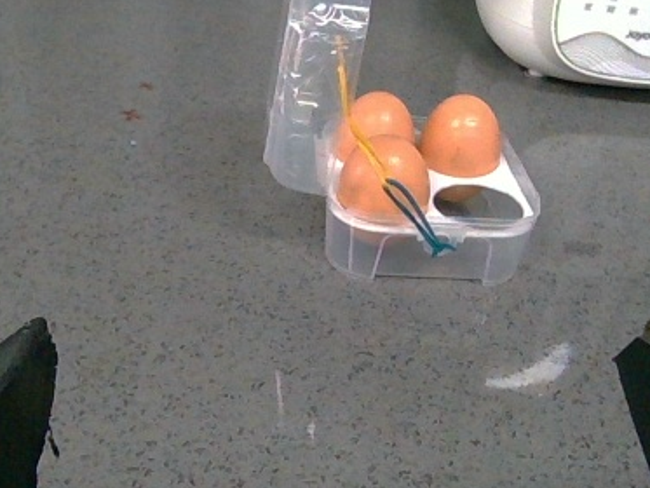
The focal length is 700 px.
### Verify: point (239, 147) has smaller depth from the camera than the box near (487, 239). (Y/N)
N

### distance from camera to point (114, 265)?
I'd say 32.4 cm.

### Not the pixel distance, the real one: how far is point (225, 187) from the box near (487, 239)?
roughly 14.8 cm

